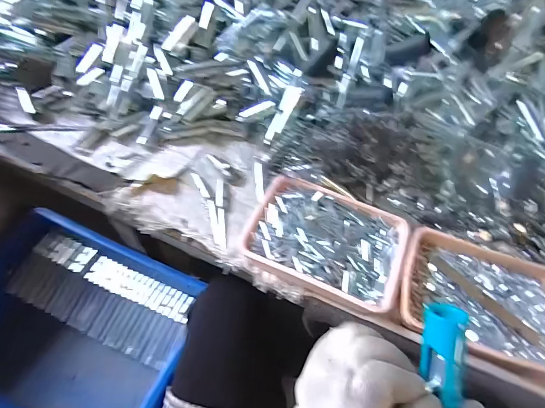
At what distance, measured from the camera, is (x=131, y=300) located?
64.6 cm

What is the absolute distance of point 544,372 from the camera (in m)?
0.344

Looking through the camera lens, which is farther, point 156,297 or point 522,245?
point 156,297

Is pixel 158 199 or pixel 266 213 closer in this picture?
pixel 266 213

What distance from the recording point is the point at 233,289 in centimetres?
55.4

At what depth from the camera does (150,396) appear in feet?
1.631

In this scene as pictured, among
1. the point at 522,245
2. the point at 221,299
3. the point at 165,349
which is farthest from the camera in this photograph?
the point at 165,349

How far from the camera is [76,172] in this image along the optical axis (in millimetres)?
514

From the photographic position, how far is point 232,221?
0.472 metres

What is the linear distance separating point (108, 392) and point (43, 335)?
175mm

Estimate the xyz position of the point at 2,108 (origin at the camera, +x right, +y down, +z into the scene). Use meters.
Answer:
(-0.447, -0.160, 0.583)

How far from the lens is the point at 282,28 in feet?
1.782

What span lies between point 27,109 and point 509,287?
779 millimetres

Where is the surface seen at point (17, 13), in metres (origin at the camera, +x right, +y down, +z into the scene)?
(-0.451, -0.340, 0.620)

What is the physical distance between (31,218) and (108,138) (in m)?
0.285

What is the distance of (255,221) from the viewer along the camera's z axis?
42.8 centimetres

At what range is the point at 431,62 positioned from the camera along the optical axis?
0.489 m

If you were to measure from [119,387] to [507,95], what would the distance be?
862mm

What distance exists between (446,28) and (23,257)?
87.5cm

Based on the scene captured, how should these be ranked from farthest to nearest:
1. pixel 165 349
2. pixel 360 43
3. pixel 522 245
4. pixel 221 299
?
1. pixel 165 349
2. pixel 221 299
3. pixel 360 43
4. pixel 522 245

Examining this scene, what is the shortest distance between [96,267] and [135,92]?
348mm

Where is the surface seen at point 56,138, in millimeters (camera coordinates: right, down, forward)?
(-341, -104, 549)

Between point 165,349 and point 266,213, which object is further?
point 165,349
